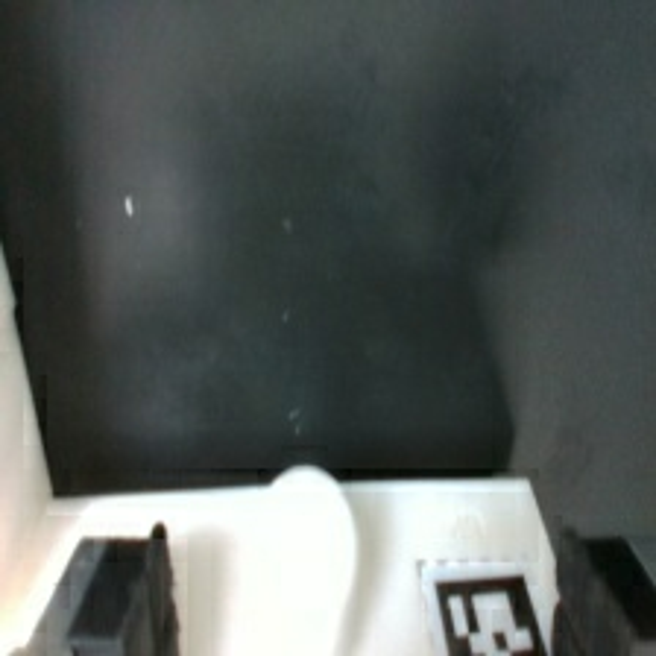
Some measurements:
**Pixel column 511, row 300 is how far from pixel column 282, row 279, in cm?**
Approximately 5.1 centimetres.

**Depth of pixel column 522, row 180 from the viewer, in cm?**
Roughly 9.4 centimetres.

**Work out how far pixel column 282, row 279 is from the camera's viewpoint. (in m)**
It's about 0.096 metres away.

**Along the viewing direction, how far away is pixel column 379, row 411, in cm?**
Roughly 11.0 centimetres.

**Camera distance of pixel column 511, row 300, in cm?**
The camera is 10.4 centimetres from pixel column 511, row 300.

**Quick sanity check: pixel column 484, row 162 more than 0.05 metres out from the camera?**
yes

